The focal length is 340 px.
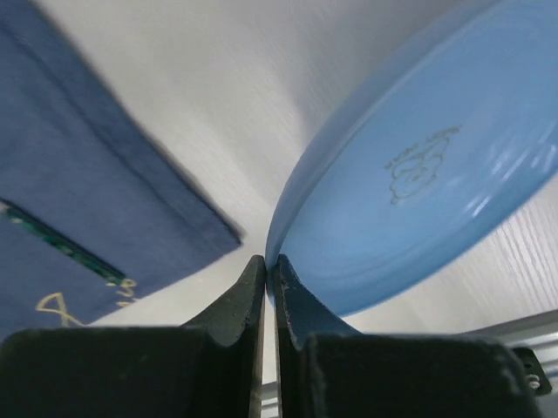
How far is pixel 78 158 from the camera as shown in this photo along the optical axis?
0.820 feet

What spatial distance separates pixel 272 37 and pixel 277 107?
0.041 m

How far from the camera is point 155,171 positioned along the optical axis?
249mm

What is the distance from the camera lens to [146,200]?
10.41 inches

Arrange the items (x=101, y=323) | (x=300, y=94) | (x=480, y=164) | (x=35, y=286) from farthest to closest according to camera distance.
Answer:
(x=101, y=323) → (x=35, y=286) → (x=300, y=94) → (x=480, y=164)

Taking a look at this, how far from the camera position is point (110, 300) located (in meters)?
0.345

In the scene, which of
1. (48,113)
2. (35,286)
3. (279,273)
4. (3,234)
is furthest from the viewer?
(35,286)

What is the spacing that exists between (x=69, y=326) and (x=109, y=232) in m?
0.168

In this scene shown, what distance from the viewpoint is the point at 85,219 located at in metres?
0.287

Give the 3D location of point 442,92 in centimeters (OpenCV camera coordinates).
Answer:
(6.6, -4.8, 13.6)

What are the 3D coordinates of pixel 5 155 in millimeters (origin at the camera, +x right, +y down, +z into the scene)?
(-208, -43, 257)

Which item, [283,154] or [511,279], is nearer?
[283,154]

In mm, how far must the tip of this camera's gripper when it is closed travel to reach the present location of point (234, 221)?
129

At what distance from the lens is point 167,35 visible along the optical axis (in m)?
0.198

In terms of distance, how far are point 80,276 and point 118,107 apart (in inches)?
7.56

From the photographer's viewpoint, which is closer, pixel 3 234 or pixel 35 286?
pixel 3 234

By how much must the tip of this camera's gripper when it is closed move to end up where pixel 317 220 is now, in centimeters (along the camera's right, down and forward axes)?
(2.2, -1.6, 0.9)

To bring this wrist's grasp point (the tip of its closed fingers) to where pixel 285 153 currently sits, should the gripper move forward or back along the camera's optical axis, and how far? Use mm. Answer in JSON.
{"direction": "forward", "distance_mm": 84}

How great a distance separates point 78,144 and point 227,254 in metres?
0.141

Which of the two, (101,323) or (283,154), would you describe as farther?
(101,323)

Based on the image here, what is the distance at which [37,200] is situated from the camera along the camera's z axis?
11.03 inches

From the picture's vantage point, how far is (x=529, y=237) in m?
0.247

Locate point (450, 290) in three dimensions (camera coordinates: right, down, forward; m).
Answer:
(0.144, 0.066, 0.285)

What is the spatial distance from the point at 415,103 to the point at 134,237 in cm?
24.5

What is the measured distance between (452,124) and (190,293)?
271 millimetres

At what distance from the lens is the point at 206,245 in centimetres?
28.2

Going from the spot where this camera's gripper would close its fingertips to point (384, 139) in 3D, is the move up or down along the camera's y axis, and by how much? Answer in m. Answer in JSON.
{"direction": "up", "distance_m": 0.050}
